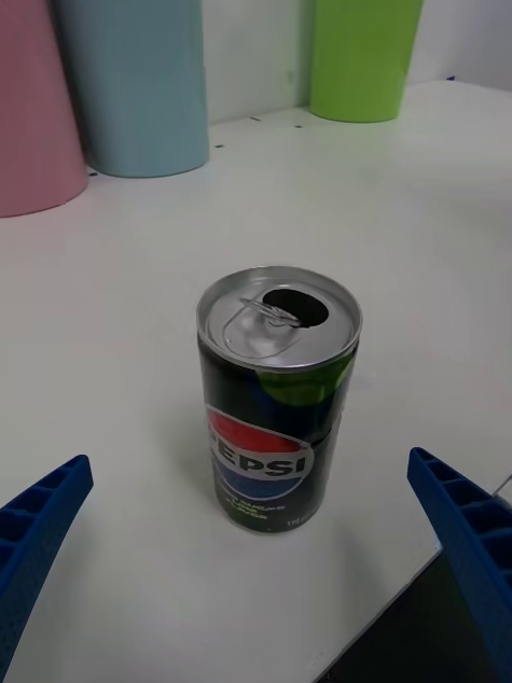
Prompt: Camera distance of the surface at [333, 317]?
Response: 13.5 centimetres.

Prompt: I'm wondering how far the surface at [428, 19] is from the can near [279, 398].
Response: 99.2 centimetres.

Prompt: depth from camera for the can near [279, 398]
Response: 12.3 centimetres.

Prompt: How far do you reckon the surface at [481, 412] is from the surface at [451, 108]?
Response: 72.7 centimetres.

Prompt: Tell me the distance between the surface at [351, 52] and the surface at [120, 451].
Response: 66.0 centimetres.

